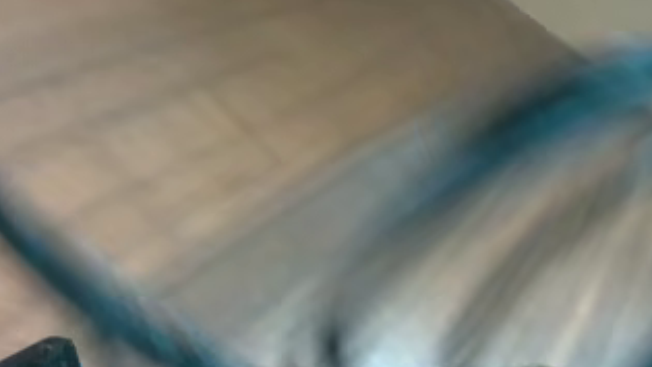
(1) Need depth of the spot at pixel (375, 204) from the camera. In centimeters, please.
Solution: 51.8 cm
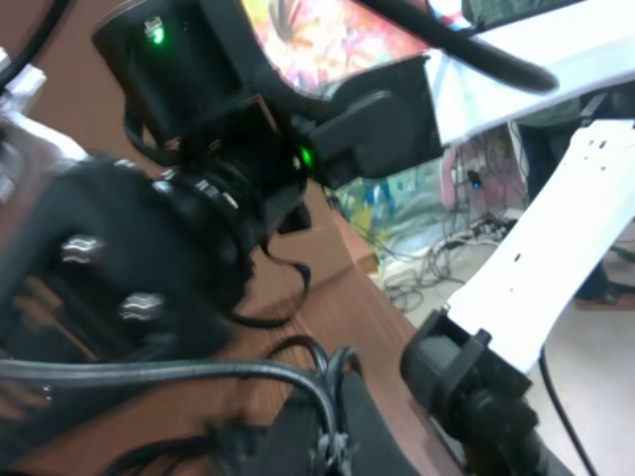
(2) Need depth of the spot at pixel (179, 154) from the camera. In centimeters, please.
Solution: 22.3 cm
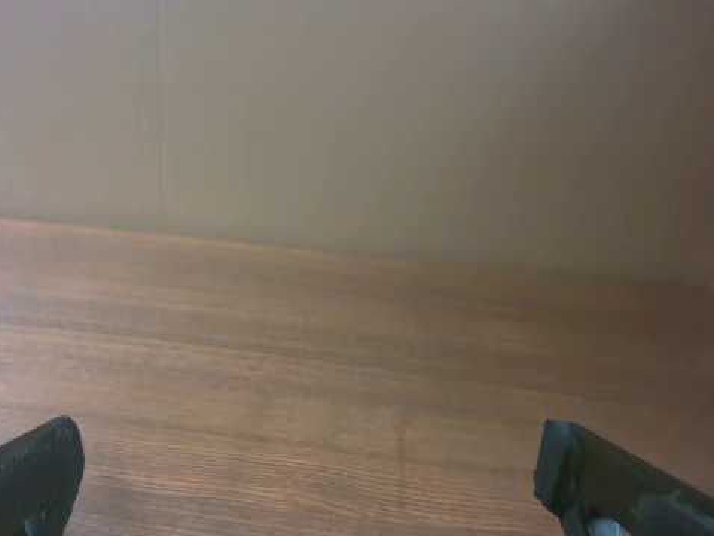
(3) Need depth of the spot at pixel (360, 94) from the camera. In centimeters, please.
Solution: 57.1 cm
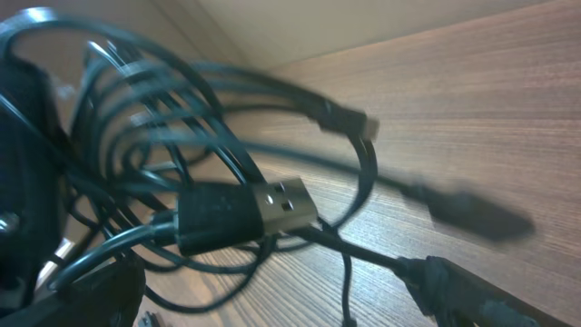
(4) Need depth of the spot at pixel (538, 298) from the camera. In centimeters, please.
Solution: 24.8 cm
